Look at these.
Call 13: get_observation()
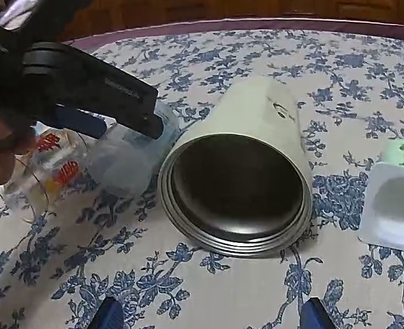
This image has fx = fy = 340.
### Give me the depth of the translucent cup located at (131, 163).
About 0.275 m.

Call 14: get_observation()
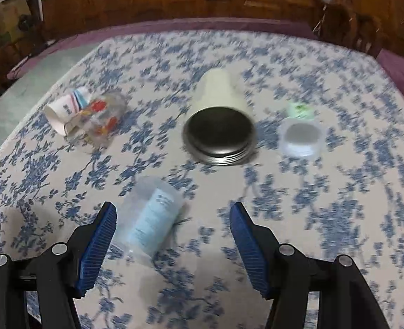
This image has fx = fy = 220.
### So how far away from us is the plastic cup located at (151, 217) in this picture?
It's roughly 0.181 m from the lens.

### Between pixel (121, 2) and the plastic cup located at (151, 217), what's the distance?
1.531 m

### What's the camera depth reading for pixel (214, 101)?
About 0.228 m from the camera.

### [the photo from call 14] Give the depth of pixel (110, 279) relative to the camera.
0.198 m, roughly.

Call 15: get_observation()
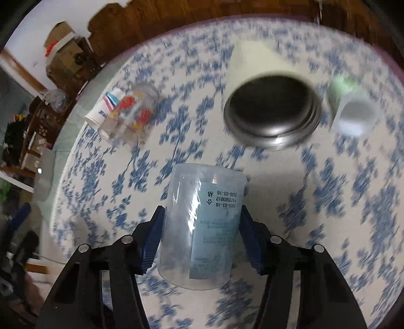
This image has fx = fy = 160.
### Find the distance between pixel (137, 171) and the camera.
I'd say 0.206 m.

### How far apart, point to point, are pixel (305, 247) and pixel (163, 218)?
I'd say 0.129 m.

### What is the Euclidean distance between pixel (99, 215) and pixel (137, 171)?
It comes to 0.102 m.

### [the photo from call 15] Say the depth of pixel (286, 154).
0.147 m from the camera.

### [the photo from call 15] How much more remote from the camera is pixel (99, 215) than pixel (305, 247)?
Pixel (99, 215) sits 0.095 m further back.

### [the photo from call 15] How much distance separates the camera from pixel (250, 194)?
That's 0.146 m.

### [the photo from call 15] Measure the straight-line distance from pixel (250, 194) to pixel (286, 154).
Around 0.058 m, point to point.

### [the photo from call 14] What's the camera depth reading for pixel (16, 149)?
0.333 m, roughly.

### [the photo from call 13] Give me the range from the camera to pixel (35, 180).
About 0.270 m.

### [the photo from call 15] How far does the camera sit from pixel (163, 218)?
Around 0.102 m.

